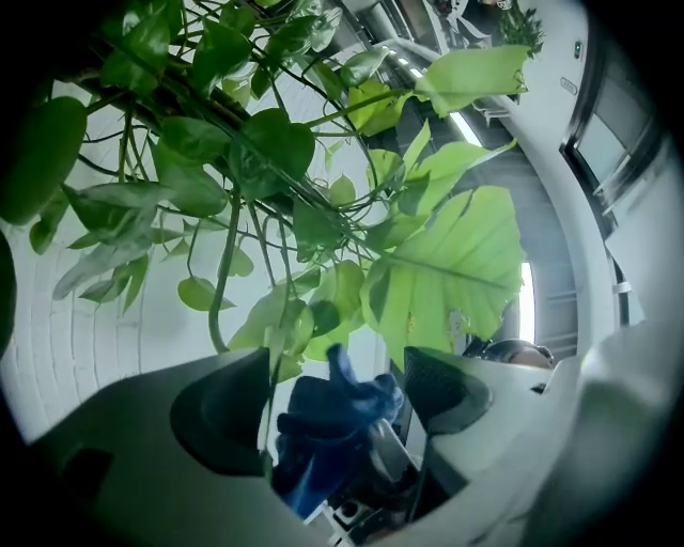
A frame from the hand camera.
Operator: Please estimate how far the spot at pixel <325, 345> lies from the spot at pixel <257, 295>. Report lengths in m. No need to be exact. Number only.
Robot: 0.42
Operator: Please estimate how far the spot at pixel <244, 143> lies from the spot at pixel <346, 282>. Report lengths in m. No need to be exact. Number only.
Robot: 0.26
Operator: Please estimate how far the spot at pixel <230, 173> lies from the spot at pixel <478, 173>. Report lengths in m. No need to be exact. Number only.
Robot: 3.51
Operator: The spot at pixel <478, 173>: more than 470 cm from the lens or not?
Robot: No.
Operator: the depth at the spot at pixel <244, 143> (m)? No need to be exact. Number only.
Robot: 0.12
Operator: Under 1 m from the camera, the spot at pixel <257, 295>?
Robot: Yes.
